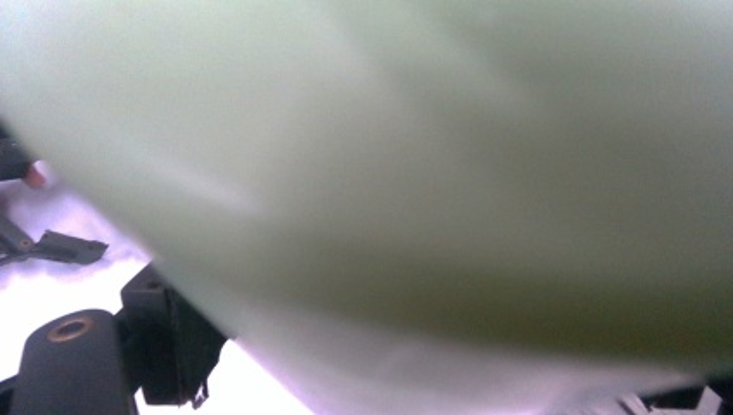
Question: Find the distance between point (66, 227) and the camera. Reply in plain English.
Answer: Close to 310mm.

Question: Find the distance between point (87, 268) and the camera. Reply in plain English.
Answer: Close to 291mm.

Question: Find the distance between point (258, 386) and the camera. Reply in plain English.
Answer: Close to 248mm.

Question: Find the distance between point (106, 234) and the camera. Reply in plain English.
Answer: Close to 308mm.

